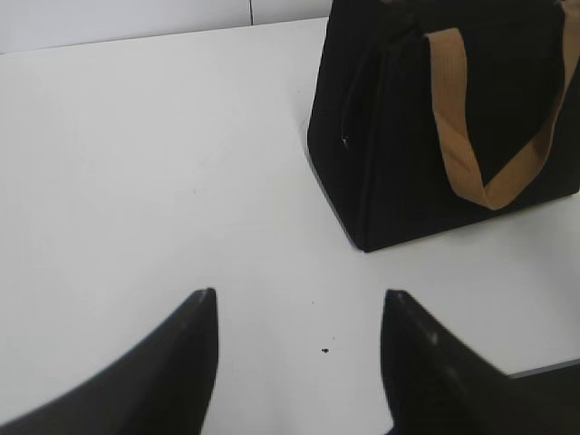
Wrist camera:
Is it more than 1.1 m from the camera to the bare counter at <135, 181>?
nope

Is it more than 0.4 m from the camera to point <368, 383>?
nope

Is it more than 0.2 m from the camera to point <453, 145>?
yep

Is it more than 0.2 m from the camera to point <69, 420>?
nope

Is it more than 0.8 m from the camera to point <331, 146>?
nope

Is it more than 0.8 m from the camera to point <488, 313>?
nope

